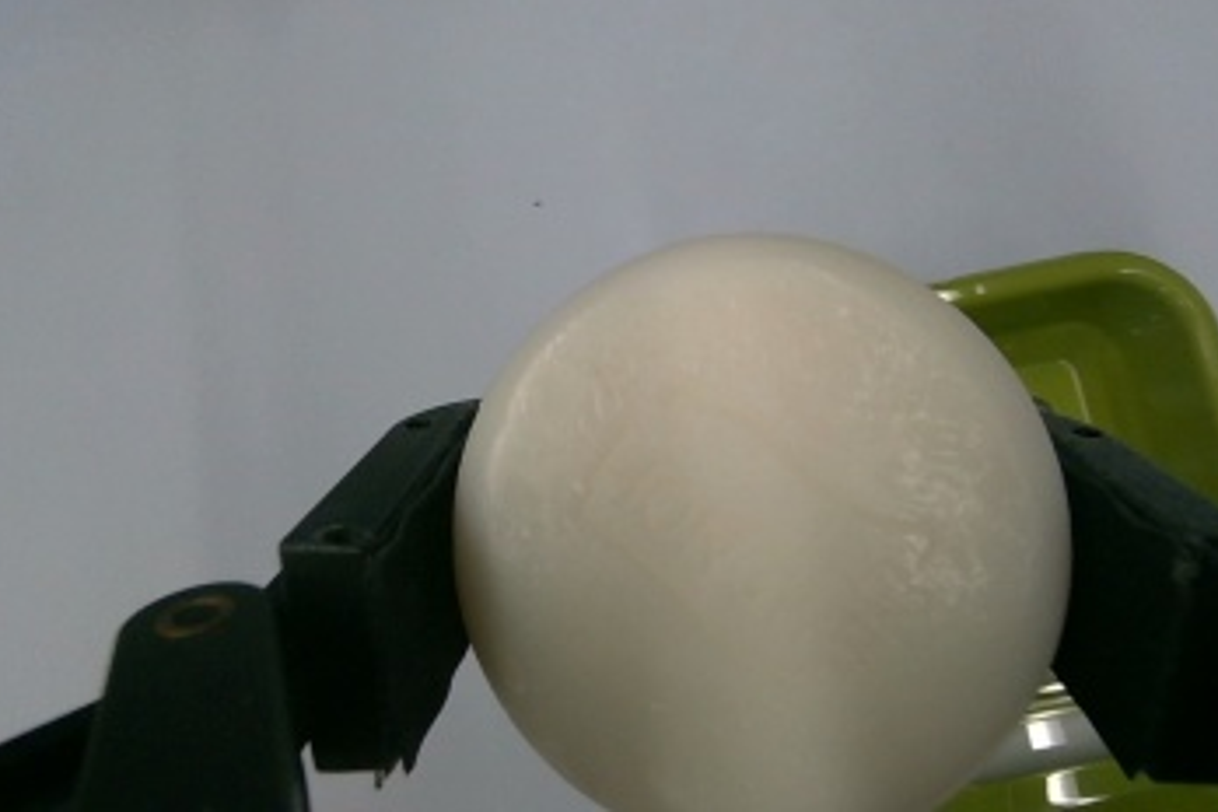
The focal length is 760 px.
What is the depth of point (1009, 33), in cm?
20.0
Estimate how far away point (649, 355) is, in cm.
7.3
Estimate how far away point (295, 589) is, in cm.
6.5
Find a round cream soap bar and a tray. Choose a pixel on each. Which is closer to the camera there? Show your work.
Round cream soap bar: at (761, 512), depth: about 7.0 cm
Tray: at (1093, 316), depth: about 16.4 cm
Depths: 7.0 < 16.4
Closer to the camera: round cream soap bar
